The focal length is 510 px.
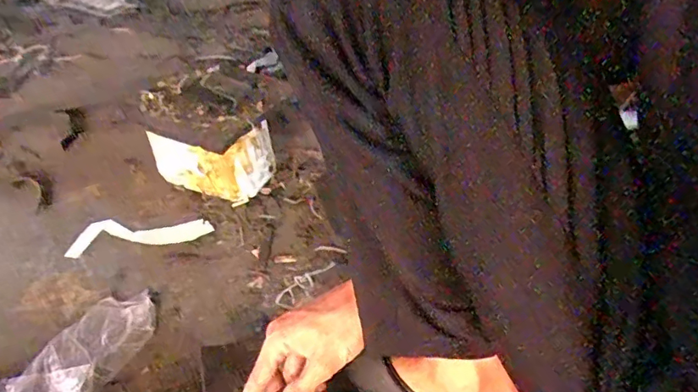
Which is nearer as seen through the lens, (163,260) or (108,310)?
(108,310)

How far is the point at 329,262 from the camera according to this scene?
73.4cm

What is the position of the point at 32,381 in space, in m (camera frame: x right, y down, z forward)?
(-0.354, 0.208, 0.559)

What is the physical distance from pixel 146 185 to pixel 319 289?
1.233ft

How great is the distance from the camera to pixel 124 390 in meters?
0.549

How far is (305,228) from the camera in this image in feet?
2.571

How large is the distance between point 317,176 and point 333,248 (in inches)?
6.49

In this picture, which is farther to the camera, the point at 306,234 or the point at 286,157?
the point at 286,157

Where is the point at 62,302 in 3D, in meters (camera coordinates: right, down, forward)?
(-0.369, 0.137, 0.646)

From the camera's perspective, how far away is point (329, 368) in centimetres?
44.3

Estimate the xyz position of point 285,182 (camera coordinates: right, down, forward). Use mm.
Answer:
(-107, -22, 854)

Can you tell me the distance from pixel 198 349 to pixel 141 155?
357 mm

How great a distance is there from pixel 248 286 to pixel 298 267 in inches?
2.99

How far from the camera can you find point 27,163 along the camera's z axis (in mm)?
714

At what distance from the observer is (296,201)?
83.4cm

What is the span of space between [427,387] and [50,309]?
1.578 ft

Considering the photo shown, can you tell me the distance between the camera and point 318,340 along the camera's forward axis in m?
0.444

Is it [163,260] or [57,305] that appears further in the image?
[163,260]

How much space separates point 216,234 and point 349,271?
213mm

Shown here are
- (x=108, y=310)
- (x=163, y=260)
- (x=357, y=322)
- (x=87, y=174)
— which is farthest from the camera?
(x=87, y=174)

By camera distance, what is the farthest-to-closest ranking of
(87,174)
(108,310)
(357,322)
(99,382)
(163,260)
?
(87,174)
(163,260)
(108,310)
(99,382)
(357,322)

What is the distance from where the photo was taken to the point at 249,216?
804 mm

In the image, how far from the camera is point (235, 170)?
77.4 cm
